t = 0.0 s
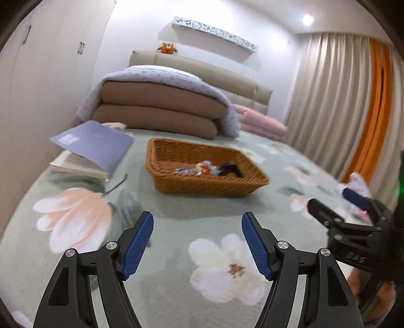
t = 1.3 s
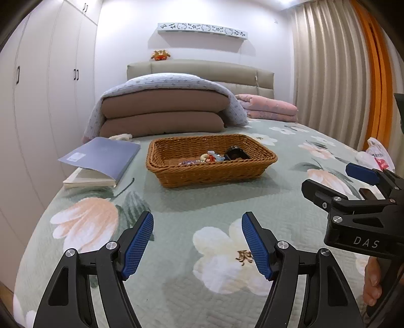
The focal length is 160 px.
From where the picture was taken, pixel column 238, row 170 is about 32.3 centimetres away.
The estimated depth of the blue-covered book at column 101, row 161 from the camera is 35.0 centimetres.
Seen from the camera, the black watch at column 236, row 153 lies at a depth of 38.4 centimetres.
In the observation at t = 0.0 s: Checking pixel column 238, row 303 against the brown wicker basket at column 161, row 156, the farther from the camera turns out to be the brown wicker basket at column 161, row 156.
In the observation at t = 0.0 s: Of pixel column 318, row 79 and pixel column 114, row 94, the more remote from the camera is pixel column 318, row 79.
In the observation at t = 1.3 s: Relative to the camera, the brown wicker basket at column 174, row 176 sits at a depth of 29.9 centimetres.
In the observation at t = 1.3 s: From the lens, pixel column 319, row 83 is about 133.4 centimetres away.
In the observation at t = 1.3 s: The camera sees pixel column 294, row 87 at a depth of 185.9 centimetres.
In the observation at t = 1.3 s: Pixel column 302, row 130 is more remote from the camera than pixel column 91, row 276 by 89.5 centimetres.
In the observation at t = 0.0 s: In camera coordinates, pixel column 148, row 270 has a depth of 16.8 centimetres.
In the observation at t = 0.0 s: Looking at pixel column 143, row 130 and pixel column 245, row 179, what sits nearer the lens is pixel column 245, row 179.
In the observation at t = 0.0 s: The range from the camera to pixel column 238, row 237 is 25.9 centimetres.
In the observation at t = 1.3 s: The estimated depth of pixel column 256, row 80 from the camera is 169.8 centimetres.
